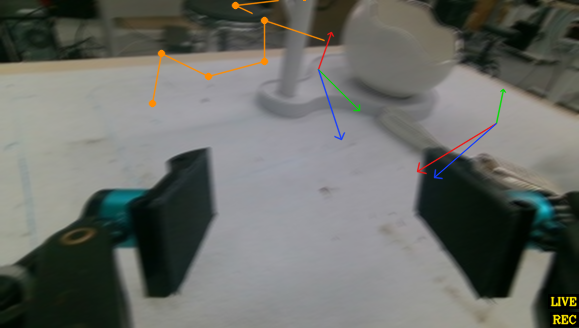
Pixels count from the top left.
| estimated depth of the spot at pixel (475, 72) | 57.6 cm |
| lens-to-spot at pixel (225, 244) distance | 17.3 cm |
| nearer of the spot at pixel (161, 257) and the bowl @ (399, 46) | The spot at pixel (161, 257) |
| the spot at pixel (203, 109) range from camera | 28.3 cm |
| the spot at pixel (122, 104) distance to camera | 26.4 cm |
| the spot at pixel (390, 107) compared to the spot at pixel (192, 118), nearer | The spot at pixel (192, 118) |
